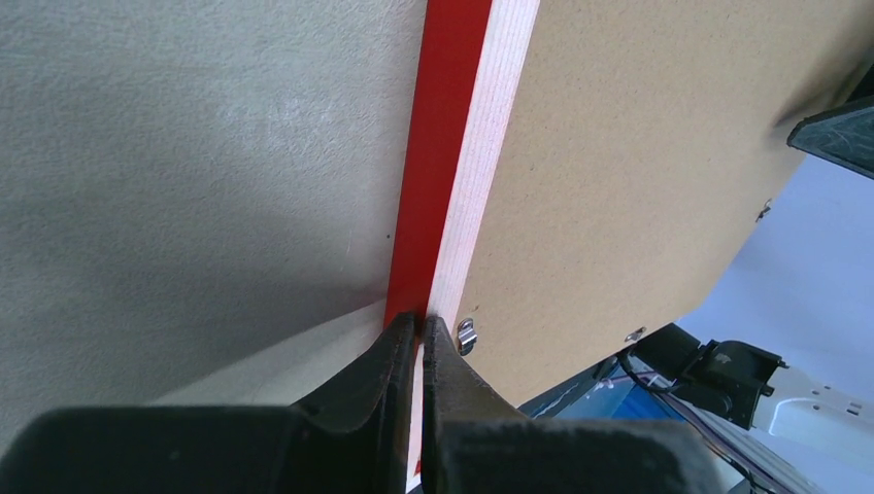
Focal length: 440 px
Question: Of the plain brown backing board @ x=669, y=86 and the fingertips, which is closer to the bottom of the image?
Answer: The fingertips

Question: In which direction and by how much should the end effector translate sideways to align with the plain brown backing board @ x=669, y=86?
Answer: Right: 10.2cm

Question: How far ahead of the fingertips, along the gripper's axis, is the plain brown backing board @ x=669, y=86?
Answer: 9.1cm

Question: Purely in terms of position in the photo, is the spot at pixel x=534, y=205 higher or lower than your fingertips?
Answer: Higher

